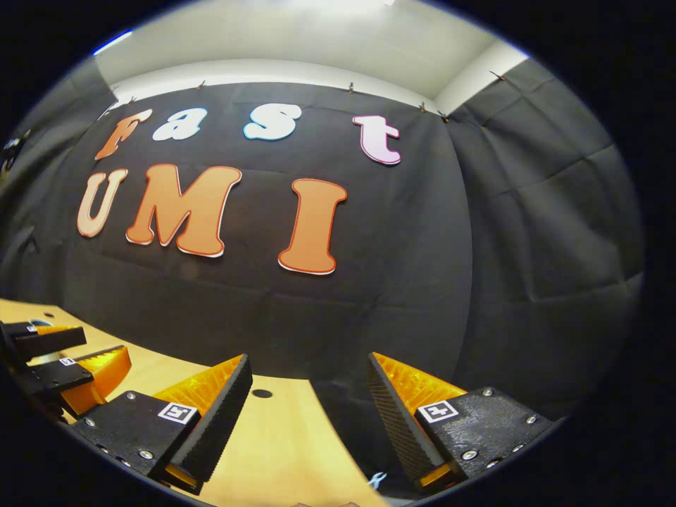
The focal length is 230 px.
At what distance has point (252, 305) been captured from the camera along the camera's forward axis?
1.847 feet

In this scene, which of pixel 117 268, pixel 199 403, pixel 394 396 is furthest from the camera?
pixel 117 268

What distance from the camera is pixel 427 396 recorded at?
0.280 feet

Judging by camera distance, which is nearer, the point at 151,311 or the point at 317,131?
the point at 151,311

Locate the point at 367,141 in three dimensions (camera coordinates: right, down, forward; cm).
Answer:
(11.7, -43.9, 69.9)

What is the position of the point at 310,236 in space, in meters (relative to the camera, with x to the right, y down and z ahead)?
(-0.073, -0.053, 0.608)

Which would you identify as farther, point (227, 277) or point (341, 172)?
point (341, 172)

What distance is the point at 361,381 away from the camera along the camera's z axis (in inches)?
22.92

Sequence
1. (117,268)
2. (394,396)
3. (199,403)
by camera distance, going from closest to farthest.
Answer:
(199,403)
(394,396)
(117,268)

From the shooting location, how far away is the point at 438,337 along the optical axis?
2.006ft

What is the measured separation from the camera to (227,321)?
1.791 feet

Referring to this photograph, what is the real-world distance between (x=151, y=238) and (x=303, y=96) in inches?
32.42

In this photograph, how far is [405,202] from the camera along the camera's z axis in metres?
0.68

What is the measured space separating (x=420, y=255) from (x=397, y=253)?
7.2 centimetres

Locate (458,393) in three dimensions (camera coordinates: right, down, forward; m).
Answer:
(0.066, 0.079, 0.082)

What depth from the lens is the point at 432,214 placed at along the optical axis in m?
0.68

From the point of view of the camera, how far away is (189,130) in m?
0.58

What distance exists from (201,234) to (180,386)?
22.51 inches

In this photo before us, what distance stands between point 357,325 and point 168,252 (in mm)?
601

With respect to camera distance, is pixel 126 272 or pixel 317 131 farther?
pixel 317 131

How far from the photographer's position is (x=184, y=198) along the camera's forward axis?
53.8 centimetres

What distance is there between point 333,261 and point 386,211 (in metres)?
0.24

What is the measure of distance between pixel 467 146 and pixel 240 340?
1159 millimetres
